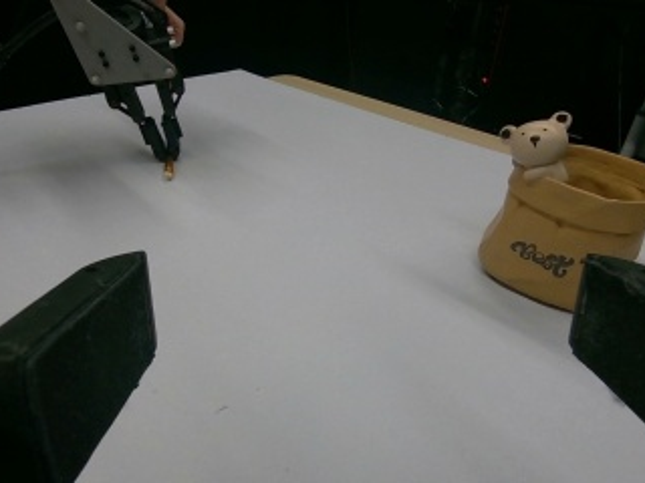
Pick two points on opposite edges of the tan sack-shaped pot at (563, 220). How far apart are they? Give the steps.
True size: about 9.7 cm
Edge pixels: (539, 299), (605, 152)
Size in the image = sqrt((605 - 539)^2 + (299 - 152)^2) = 161 px
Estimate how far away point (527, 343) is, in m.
0.234
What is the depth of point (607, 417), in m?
0.198
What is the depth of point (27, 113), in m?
0.522
